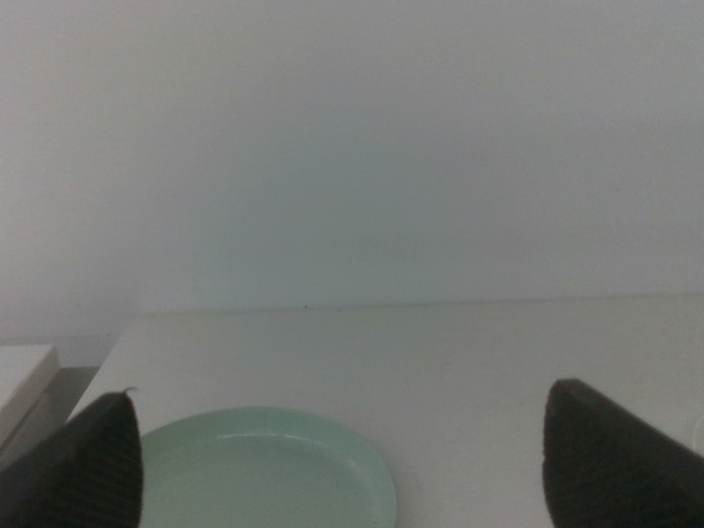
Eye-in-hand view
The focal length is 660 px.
Query: I'm teleoperating. How do I nudge the gripper in its own frame to get to the mint green bowl at column 264, row 470? Measure in inches. Answer in JSON. Count right and up and forward as positive.
Result: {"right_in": -1.6, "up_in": -8.2, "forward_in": 9.6}
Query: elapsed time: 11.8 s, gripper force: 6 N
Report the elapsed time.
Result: 11.8 s
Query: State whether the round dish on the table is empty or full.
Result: It looks empty.
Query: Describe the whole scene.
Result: A pale green round dish sits on a white table in front of a plain, light-coloured wall. Two dark gripper fingers reach in from the lower left and lower right, and part of a white boxy object shows at the left edge.
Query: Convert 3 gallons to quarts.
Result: 12 quarts
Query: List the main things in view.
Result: A pale green dish, a white table, a plain wall, two dark gripper fingers, and a white object at the left edge.
